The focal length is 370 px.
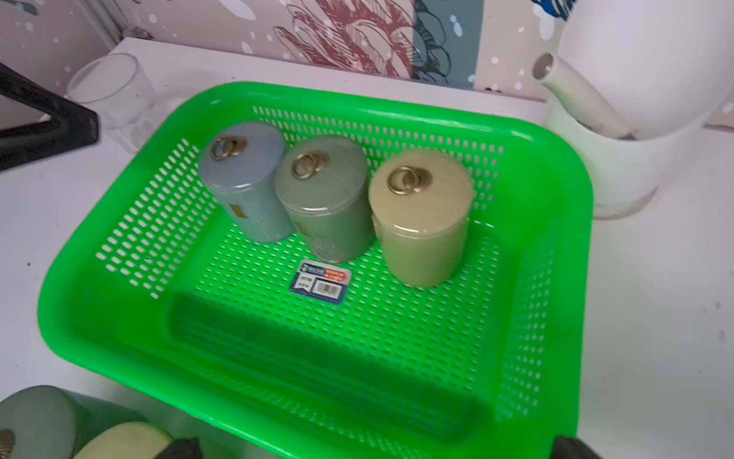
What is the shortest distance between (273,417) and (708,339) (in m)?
0.34

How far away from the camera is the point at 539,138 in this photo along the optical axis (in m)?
0.29

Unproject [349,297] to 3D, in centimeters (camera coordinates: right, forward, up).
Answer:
(-1.6, 35.0, -5.9)

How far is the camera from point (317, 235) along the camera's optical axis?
329 mm

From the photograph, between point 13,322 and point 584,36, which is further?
point 13,322

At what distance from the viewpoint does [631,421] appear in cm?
27.1

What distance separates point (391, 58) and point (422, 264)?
12.87 inches

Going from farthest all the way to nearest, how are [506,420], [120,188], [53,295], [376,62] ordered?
[376,62]
[120,188]
[53,295]
[506,420]

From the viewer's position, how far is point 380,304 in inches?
13.49

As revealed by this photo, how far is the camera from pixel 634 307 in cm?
31.4

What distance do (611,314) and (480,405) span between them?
13.7cm

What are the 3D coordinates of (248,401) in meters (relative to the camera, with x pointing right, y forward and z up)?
(-0.075, 0.235, -0.102)

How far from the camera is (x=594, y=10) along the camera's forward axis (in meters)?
0.29

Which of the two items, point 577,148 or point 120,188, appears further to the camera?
point 120,188

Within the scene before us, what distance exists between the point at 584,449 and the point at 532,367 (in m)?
0.16

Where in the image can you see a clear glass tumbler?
(114, 91)

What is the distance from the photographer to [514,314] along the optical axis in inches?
11.82

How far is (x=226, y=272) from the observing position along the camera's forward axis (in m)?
0.38
